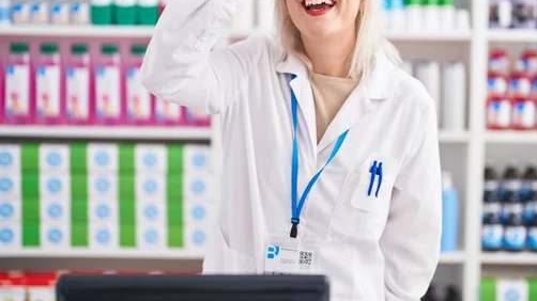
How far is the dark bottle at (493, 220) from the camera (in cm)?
354.1
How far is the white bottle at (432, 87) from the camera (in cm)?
346.7
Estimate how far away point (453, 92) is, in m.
3.506
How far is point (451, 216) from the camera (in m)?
3.547
